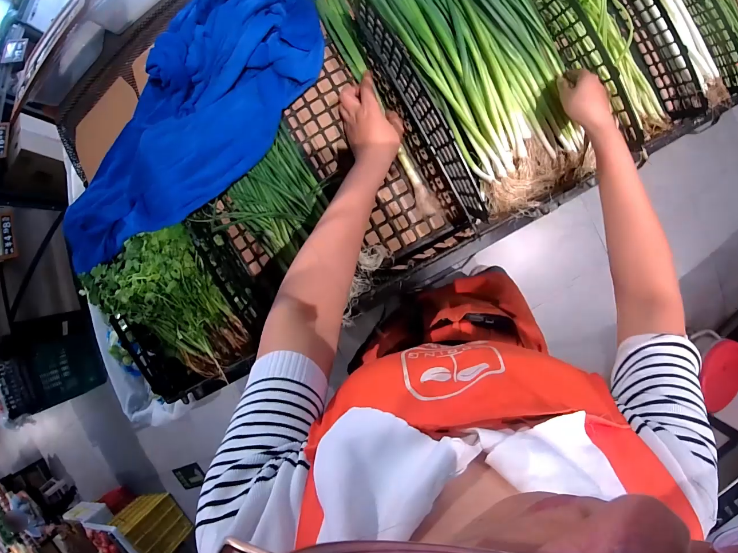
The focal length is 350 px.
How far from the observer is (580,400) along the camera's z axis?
0.721 feet

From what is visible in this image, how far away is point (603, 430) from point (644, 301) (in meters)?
0.164

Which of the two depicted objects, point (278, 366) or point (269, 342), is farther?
point (269, 342)

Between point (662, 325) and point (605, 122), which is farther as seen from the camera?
point (605, 122)

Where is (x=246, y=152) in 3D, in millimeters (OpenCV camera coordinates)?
(-179, -171, 457)

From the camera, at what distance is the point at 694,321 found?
4.392 ft

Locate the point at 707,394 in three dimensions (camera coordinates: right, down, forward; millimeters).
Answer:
(1315, 507, 843)

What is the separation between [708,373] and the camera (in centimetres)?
87.6

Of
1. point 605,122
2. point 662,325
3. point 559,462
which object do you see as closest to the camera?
point 559,462

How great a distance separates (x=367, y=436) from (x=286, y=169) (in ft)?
1.317

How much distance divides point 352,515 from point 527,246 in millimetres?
1631

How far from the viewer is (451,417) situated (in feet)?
0.697

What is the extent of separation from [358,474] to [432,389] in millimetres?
101

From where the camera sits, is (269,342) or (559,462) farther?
(269,342)

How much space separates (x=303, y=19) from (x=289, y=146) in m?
0.204

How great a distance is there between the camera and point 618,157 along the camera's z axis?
29.1 centimetres

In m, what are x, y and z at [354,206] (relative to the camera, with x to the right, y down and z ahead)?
(-0.018, -0.080, 0.402)

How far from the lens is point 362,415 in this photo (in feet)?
0.731

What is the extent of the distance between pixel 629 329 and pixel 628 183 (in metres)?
0.156

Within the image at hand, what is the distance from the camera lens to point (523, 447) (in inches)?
7.07

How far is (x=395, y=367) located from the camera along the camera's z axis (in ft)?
0.999

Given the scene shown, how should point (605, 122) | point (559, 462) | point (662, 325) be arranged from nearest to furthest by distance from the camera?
point (559, 462), point (662, 325), point (605, 122)

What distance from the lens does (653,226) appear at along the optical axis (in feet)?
0.885
